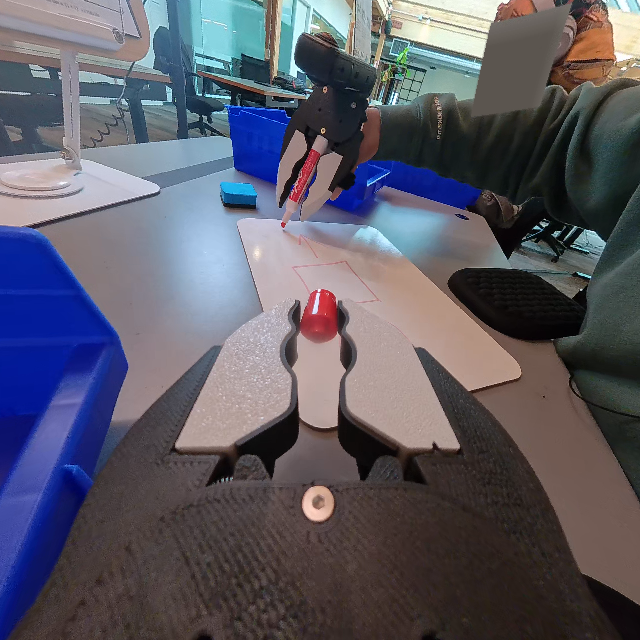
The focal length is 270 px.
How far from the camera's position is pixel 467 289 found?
13.03 inches

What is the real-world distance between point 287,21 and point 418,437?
7.39m

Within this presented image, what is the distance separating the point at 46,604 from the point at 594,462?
29.8 cm

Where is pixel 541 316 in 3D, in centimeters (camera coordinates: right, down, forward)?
(25.5, -0.4, 30.9)

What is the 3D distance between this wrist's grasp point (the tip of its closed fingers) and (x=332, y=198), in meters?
0.28

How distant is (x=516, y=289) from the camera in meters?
0.35

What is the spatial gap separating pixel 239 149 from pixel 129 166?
0.634 feet

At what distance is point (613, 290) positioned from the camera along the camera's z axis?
0.840ft

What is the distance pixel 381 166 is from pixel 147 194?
1.635 ft

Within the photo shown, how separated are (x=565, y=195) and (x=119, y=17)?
58.0cm

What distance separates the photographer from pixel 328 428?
0.575 feet

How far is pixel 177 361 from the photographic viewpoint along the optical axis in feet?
0.62

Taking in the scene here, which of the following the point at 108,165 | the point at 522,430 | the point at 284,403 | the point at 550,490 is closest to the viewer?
the point at 284,403

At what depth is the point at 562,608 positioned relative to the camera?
0.04 meters

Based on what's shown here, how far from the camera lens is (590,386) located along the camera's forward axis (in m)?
0.25

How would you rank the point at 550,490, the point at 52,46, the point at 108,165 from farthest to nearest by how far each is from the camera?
1. the point at 108,165
2. the point at 52,46
3. the point at 550,490

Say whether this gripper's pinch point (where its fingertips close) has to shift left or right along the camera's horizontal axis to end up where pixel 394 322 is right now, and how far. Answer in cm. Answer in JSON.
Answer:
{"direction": "right", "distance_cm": 7.7}

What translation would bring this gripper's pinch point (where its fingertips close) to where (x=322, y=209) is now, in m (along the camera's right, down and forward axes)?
(0.004, -0.189, 0.337)

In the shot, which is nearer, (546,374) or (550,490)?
(550,490)

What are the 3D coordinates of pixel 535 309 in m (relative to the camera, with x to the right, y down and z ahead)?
(0.256, -0.013, 0.318)

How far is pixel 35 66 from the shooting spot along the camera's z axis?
4.828 feet

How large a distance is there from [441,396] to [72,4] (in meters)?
0.47

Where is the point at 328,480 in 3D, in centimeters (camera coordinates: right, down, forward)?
(0.5, 9.1, 15.3)

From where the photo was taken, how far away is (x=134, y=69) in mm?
1573

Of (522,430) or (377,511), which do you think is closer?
(377,511)

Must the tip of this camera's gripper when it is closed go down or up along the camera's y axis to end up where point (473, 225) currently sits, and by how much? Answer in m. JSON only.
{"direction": "up", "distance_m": 0.205}

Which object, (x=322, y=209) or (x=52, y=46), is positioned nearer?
(x=52, y=46)
